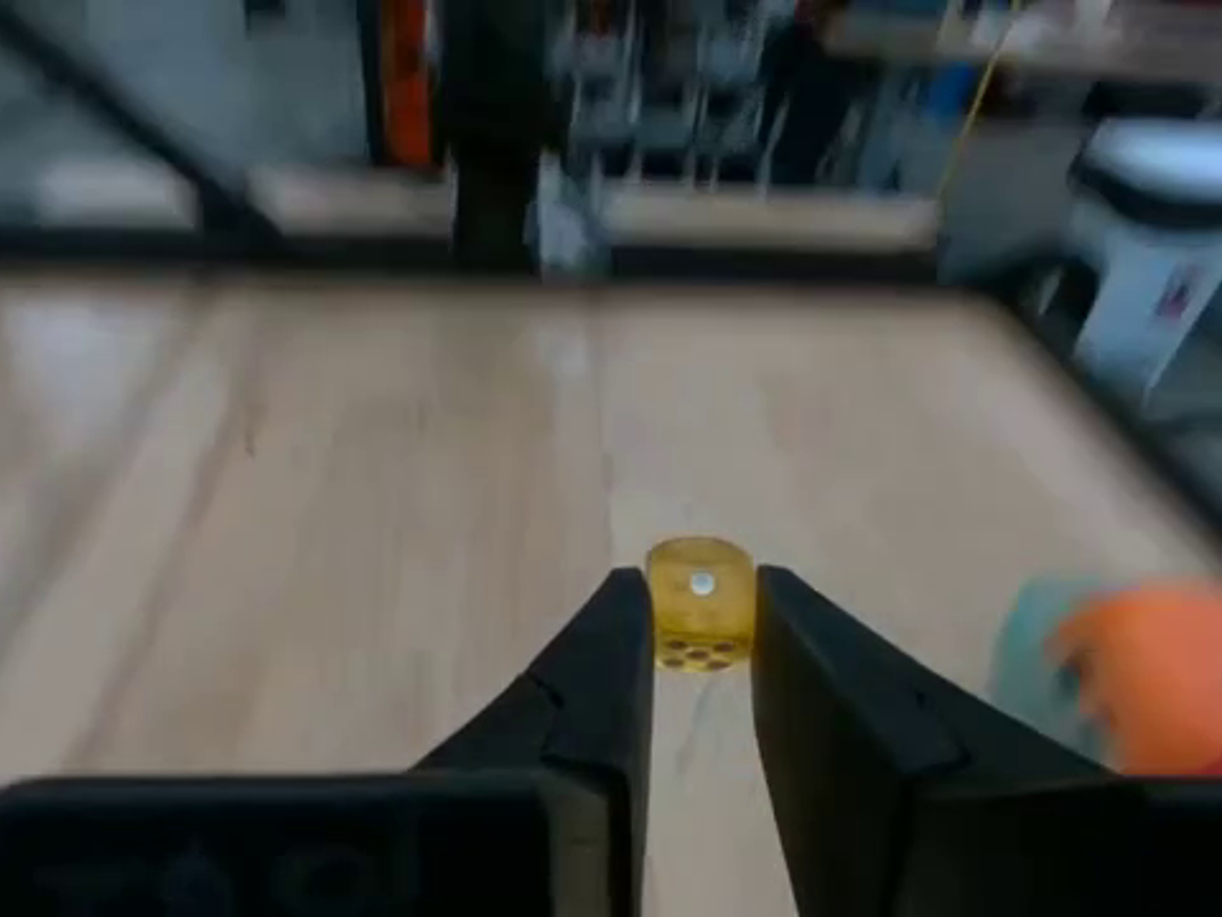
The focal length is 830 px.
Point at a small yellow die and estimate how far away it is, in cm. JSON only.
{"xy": [693, 604], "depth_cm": 10.3}
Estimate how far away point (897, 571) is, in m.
0.38
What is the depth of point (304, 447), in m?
0.41
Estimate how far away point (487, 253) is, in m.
0.56
